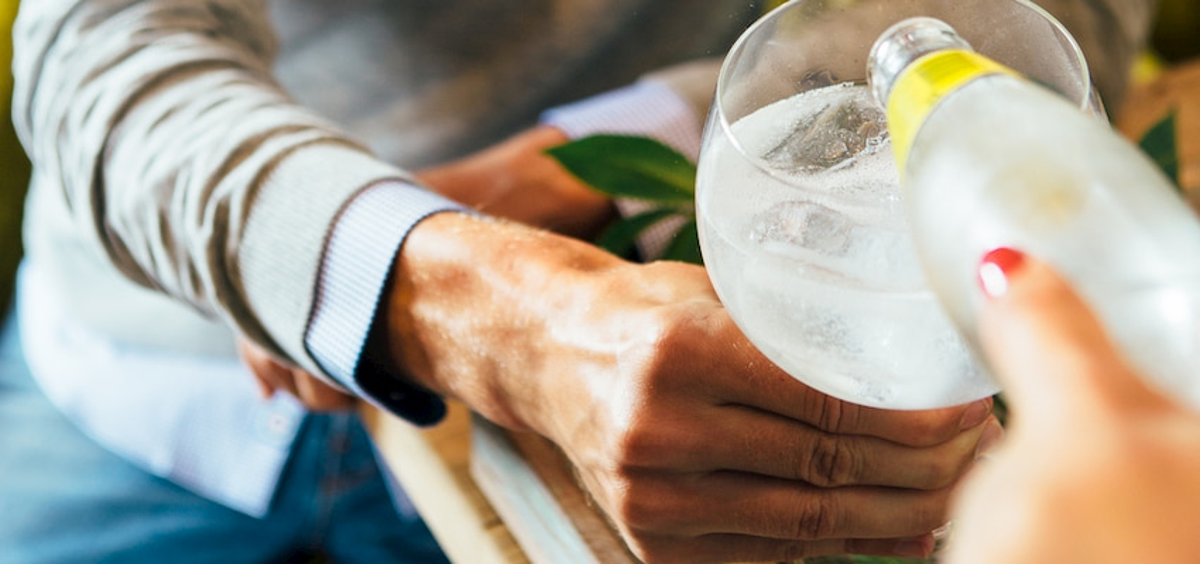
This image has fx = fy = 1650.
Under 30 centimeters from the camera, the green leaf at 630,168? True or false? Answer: false
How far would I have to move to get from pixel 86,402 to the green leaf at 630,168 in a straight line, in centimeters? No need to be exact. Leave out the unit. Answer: 34
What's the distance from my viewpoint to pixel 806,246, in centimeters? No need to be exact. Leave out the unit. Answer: 38
